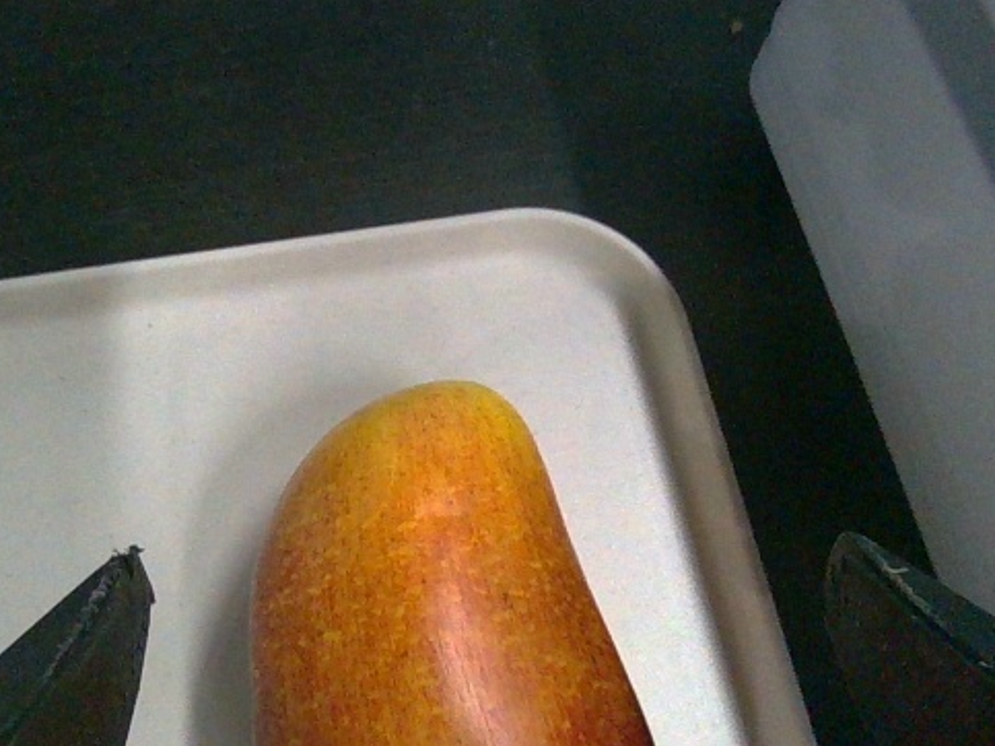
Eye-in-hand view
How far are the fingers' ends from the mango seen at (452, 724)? approx. 2.0 centimetres
